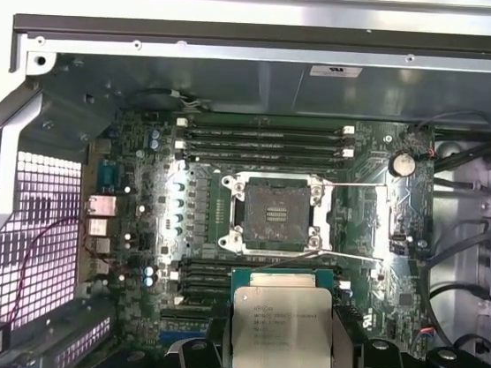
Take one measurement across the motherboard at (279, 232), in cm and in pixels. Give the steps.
Real size: about 30.4 cm
Edge pixels: (88, 228), (431, 236)
Apparent size = sqrt((431 - 88)^2 + (236 - 228)^2) = 343 px
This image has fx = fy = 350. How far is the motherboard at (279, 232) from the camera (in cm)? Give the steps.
Depth = focal length * real size / apparent size = 350 * 30.4 / 343 = 31.0 cm
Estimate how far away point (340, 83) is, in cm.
23.6
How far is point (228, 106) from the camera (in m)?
0.311
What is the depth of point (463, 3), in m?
0.350
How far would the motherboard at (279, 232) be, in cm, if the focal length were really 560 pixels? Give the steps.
Depth = focal length * real size / apparent size = 560 * 30.4 / 343 = 49.6 cm
